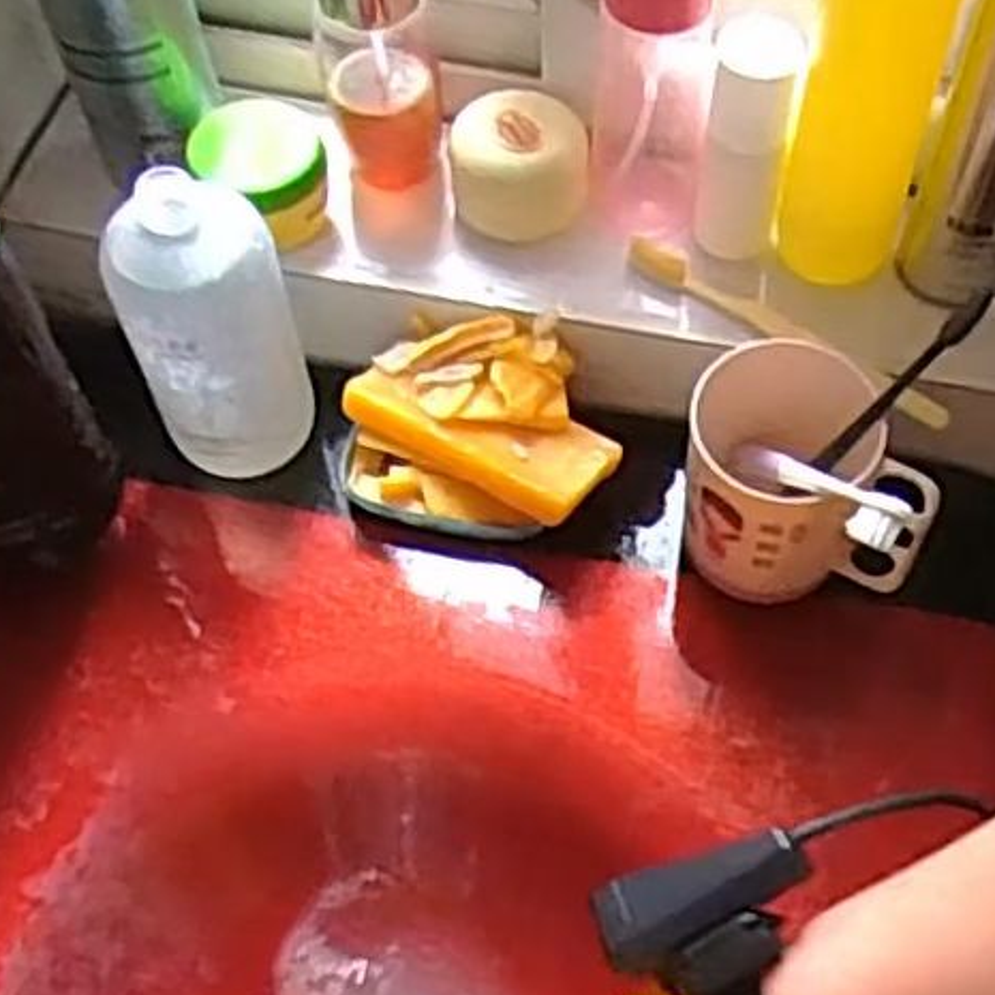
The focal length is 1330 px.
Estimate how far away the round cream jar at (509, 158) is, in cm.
64.5
